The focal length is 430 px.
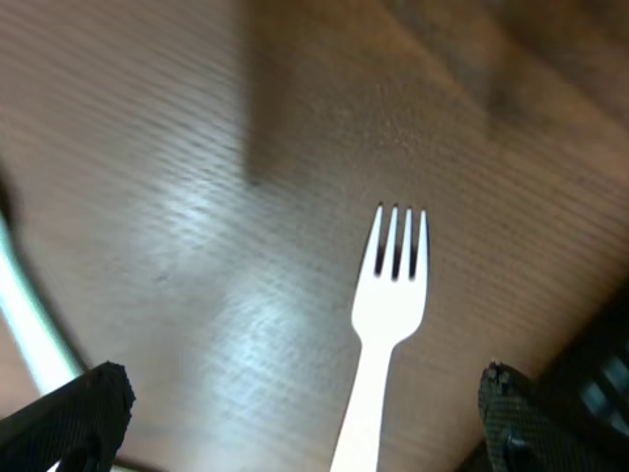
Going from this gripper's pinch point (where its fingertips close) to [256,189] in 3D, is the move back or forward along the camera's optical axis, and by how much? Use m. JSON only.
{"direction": "forward", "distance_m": 0.054}

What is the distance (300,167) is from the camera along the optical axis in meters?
0.146

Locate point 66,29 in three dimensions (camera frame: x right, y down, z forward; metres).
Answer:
(-0.077, -0.064, 0.128)

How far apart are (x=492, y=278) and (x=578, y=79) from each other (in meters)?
0.073

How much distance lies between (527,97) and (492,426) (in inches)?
3.97

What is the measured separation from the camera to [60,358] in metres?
0.181

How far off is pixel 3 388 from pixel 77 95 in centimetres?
14.5

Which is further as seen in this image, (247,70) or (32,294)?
(32,294)

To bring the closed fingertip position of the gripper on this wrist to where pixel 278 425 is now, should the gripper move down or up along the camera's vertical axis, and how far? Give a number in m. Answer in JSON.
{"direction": "down", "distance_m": 0.055}

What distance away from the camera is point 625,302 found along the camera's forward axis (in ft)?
0.527

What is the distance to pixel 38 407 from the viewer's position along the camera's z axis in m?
0.069

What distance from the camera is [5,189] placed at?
0.490 ft

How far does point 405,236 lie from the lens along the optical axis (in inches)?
6.07

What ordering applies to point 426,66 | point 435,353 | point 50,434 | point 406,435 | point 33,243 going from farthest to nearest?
point 406,435
point 435,353
point 33,243
point 426,66
point 50,434

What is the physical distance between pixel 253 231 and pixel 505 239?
0.302 feet

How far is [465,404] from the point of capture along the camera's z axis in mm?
192

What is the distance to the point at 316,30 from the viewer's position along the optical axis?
12.9 centimetres

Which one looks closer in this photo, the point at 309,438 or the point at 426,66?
the point at 426,66

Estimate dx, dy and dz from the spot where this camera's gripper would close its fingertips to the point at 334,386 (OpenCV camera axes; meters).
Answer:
(0.013, 0.032, 0.093)

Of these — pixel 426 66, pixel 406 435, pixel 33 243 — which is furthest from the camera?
pixel 406 435

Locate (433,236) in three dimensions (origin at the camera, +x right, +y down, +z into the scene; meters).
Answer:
(0.043, 0.000, 0.157)

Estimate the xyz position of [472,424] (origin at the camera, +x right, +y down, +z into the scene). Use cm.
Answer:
(7.2, 8.6, 19.7)

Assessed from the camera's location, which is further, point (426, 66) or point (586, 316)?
point (586, 316)

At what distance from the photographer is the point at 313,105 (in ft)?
0.452

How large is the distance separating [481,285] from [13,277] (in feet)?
0.604

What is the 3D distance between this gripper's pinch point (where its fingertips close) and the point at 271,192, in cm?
7.5

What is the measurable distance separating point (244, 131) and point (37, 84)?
6.9 cm
